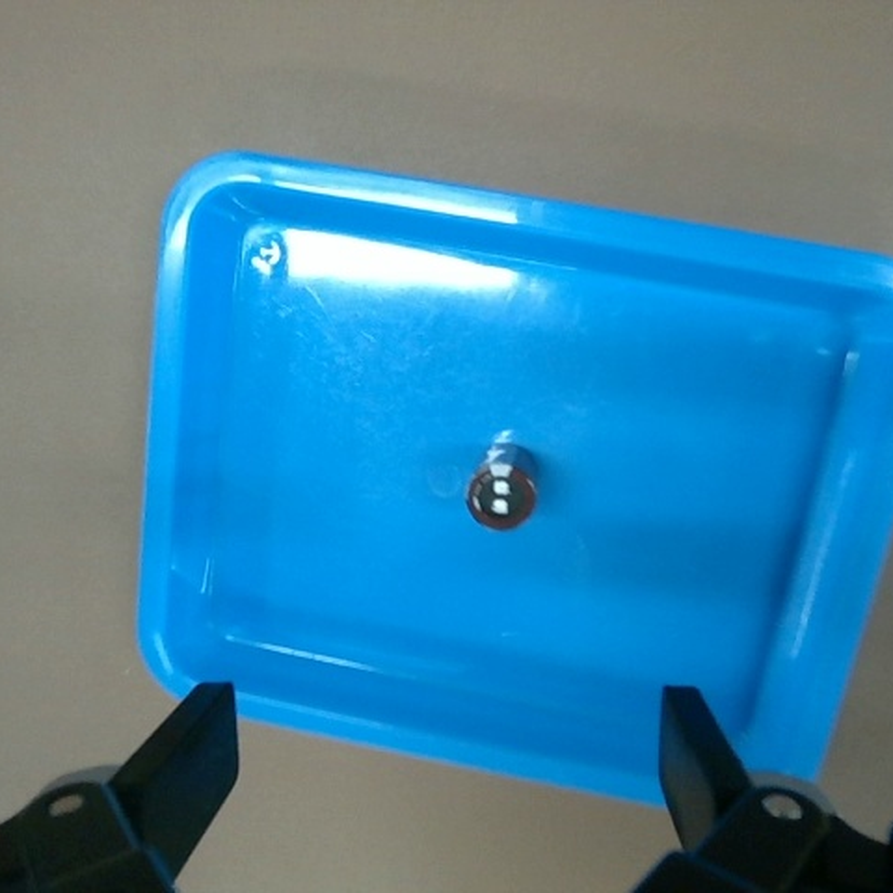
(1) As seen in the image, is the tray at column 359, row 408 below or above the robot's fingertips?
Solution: The tray at column 359, row 408 appears above the robot's fingertips in the image.
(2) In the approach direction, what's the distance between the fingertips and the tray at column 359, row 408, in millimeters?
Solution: I'd say 189 mm.
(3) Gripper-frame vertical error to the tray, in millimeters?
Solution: Jog 68 mm up.
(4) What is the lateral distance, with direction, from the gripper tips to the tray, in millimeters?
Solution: 54 mm left, approximately.
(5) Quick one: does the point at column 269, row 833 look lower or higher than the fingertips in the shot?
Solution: In the shot, the point at column 269, row 833 appears lower than the fingertips.
